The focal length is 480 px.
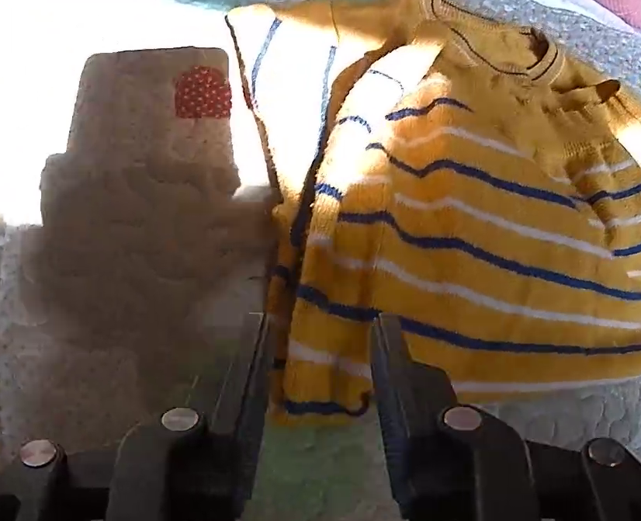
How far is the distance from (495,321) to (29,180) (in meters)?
0.229

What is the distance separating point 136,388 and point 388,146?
0.161 meters

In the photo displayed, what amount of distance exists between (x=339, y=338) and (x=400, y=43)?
0.712 feet

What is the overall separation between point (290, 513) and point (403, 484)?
124 millimetres

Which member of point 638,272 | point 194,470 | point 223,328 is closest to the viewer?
point 194,470

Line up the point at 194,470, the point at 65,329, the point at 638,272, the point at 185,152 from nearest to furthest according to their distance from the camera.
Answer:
the point at 194,470
the point at 65,329
the point at 185,152
the point at 638,272

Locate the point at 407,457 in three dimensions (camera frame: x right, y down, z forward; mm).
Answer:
(15, 34, 76)

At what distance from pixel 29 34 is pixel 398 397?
277 millimetres

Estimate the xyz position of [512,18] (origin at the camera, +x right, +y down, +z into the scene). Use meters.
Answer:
(0.197, -0.241, 0.410)

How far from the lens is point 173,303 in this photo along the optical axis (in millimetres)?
197

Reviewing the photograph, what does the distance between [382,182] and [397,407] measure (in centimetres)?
14.2

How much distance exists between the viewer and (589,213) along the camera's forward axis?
0.252m

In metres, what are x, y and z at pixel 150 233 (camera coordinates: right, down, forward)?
(-0.077, -0.011, 0.206)

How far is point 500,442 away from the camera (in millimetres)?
73

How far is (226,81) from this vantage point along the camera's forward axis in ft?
0.840

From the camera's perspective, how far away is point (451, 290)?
0.676 feet

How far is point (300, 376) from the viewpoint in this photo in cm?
18.5

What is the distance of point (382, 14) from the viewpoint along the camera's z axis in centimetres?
30.5

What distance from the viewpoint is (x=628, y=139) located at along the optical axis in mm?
329

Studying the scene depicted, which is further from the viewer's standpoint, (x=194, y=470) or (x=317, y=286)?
(x=317, y=286)

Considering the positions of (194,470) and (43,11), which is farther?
(43,11)

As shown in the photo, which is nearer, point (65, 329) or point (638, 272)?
point (65, 329)

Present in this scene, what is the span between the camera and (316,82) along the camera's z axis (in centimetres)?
25.2
